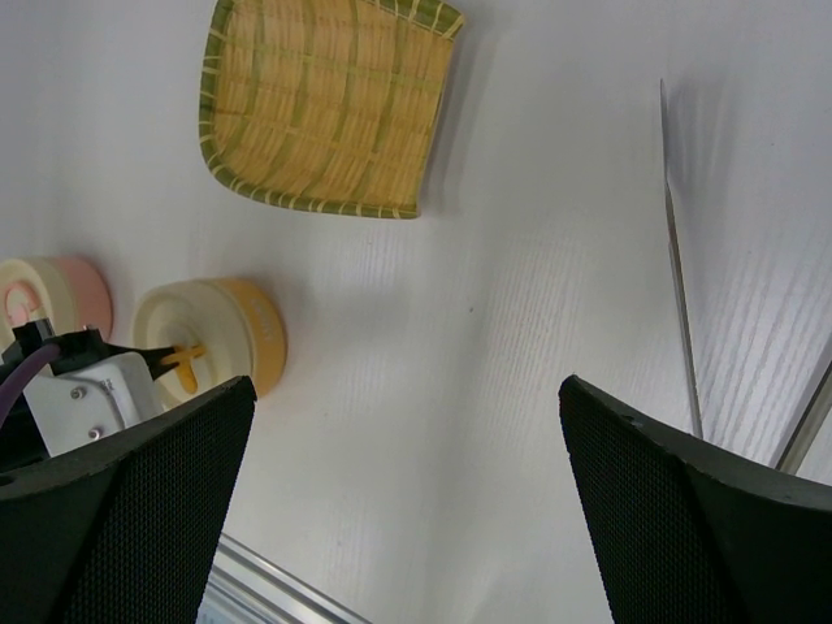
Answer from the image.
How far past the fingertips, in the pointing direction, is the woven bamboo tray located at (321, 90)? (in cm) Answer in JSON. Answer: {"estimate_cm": 29.3}
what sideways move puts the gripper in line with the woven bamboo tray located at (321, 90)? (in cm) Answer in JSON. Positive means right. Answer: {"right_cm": -6.6}
